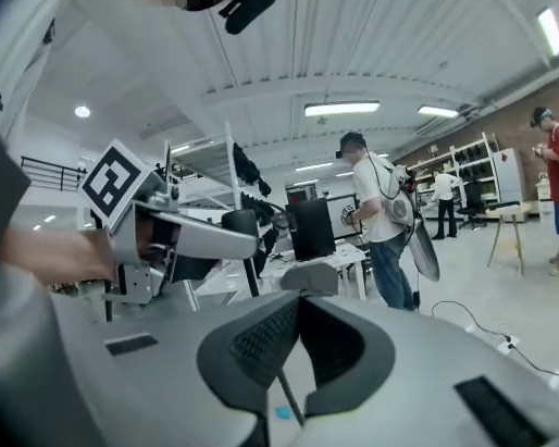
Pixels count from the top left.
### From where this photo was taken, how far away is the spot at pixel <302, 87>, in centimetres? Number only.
189.2

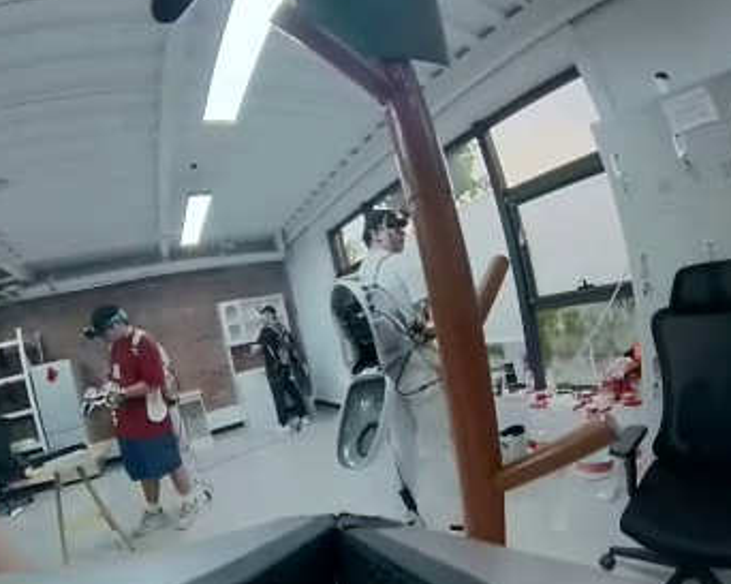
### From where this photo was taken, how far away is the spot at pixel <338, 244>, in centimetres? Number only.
530.2

